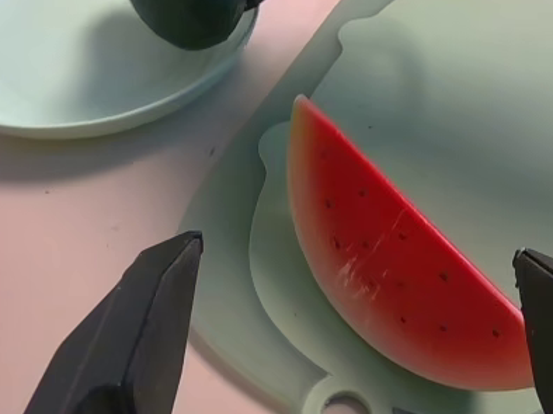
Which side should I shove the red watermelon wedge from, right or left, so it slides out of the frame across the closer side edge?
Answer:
Left.
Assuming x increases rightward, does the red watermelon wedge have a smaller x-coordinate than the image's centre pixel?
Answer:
No.
